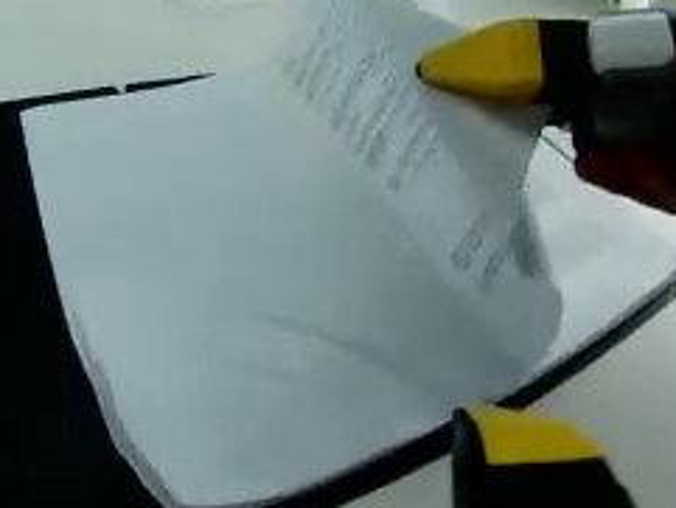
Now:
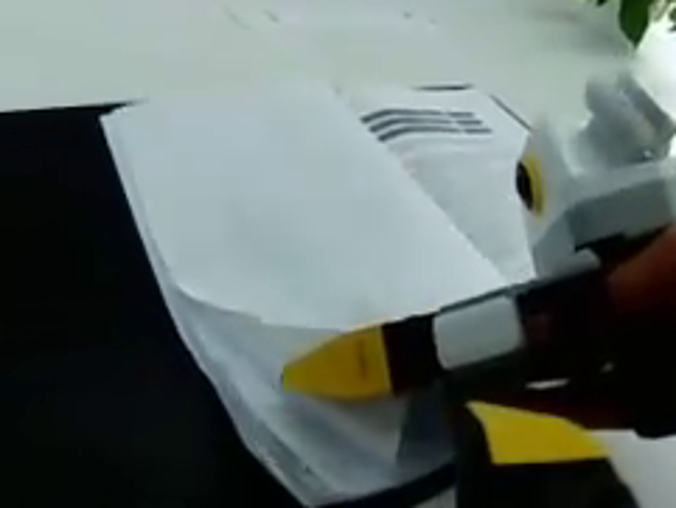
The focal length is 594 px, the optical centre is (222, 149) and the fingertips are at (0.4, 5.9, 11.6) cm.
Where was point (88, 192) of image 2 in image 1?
[0, 185]
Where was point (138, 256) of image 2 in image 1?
[38, 245]
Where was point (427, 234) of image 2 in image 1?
[360, 205]
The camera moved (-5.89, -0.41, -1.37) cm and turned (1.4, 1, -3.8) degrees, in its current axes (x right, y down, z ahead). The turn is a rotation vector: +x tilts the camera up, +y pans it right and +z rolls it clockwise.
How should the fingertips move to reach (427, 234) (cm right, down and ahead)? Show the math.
In image 1: (360, 205)
Lens distortion: too large to triangulate
Estimated depth ~ 34.6 cm
Right of the camera ~ 12.6 cm
Down from the camera ~ 5.2 cm
From the fingertips = (right, down, depth) - fingertips = (12.6, 5.2, 34.6) - (0.4, 5.9, 11.6) = (12.2, -0.7, 23.0) cm
Would closing now pinch that exact spot? no
